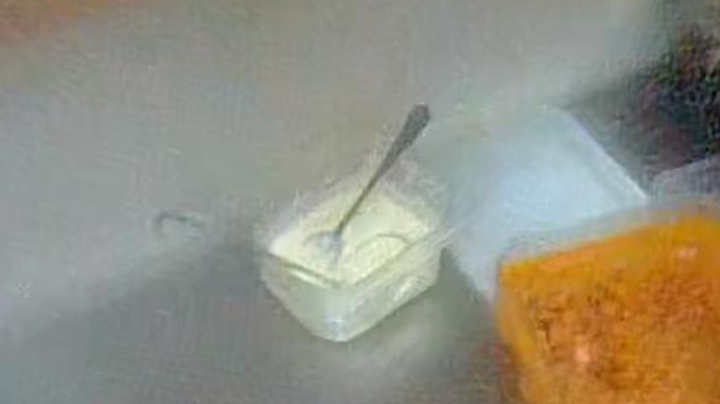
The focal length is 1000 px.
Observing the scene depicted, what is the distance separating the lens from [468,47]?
90.1 cm

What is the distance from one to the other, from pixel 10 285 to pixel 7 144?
0.11m

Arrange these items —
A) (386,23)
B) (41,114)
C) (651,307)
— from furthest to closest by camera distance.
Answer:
(386,23) > (41,114) > (651,307)

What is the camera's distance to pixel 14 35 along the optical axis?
77.8 centimetres

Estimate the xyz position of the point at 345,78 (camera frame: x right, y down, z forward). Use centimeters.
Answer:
(-1.1, -10.6, 88.3)

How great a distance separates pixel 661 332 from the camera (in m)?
0.67

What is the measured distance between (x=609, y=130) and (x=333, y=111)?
249 millimetres

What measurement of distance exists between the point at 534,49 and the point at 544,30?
1.9 centimetres

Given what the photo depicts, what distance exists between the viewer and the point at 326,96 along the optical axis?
87.9 cm

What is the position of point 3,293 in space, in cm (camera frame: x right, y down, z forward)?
(-27.6, 7.2, 78.6)

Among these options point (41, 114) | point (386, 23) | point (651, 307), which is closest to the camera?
point (651, 307)

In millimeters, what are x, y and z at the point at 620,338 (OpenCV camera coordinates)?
(179, 94, 677)

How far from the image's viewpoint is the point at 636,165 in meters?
0.91

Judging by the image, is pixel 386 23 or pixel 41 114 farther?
pixel 386 23

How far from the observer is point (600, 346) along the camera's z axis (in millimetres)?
679

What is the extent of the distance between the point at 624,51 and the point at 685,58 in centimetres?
5.4

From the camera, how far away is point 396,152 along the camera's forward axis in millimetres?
821

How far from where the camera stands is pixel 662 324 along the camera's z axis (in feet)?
2.20

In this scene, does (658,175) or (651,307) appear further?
(658,175)

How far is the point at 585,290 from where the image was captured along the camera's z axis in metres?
0.69

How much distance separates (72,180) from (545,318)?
1.279 feet

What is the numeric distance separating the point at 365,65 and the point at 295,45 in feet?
0.22
